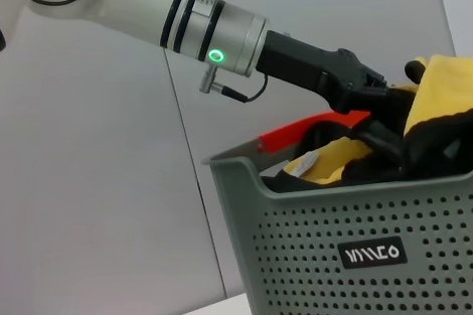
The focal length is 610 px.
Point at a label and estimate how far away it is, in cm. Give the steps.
Location: (381, 252)
Opposite edges: (371, 240), (374, 266)
Size in the image = sqrt((374 - 371)^2 + (266 - 240)^2) = 26 px
Real size ≈ 2.2 cm
Depth = focal length * real size / size in the image = 610 * 2.2 / 26 = 51.6 cm
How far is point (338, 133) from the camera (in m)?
0.708
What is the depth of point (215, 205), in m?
0.777
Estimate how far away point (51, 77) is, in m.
0.719
